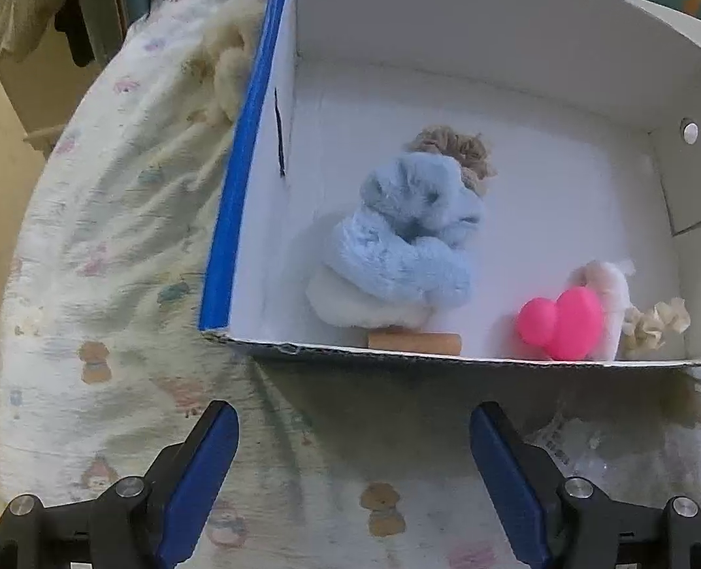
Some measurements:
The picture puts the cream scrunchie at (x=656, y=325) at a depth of 0.208 metres.
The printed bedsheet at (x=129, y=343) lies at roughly 0.196 metres from the camera.
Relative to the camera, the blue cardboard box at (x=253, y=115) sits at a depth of 0.120 metres.
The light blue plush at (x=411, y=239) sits 0.193 metres from the camera.
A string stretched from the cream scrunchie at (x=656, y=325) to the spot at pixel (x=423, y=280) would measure 0.172 metres.
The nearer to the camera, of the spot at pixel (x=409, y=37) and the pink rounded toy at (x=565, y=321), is the pink rounded toy at (x=565, y=321).
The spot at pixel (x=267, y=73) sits 0.127 metres from the camera.
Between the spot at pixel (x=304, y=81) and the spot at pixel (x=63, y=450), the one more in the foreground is the spot at pixel (x=63, y=450).
